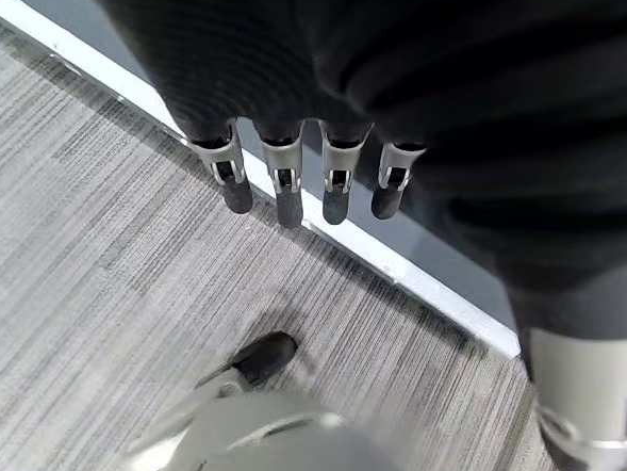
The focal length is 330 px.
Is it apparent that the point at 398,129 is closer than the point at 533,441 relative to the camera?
Yes

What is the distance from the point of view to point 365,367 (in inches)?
21.14

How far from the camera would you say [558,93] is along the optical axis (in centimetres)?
5.0

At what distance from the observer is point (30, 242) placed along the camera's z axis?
1.668 feet

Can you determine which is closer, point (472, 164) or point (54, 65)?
point (472, 164)

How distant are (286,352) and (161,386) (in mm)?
195

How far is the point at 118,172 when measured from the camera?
1.828 ft

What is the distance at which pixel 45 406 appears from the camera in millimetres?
463

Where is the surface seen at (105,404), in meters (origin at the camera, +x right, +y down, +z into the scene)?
(-0.307, 0.250, 0.474)

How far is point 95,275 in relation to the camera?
51.2 centimetres

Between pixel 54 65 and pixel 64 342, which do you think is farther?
pixel 54 65

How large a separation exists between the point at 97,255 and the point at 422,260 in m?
0.487

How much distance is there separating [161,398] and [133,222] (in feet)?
0.913

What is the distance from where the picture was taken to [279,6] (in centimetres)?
6.1

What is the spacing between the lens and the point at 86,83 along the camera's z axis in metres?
0.586

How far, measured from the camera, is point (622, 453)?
66 mm

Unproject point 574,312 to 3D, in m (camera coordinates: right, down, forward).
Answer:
(0.047, 0.014, 0.060)

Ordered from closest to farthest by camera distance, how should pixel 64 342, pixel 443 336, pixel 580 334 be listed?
pixel 580 334 < pixel 64 342 < pixel 443 336

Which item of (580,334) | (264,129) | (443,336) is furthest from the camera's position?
(443,336)

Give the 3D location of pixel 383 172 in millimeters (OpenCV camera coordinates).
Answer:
(31, -28, 150)

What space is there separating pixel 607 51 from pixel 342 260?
0.542 meters

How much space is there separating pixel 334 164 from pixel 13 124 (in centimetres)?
64.7

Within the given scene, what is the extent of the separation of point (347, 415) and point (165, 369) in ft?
0.959
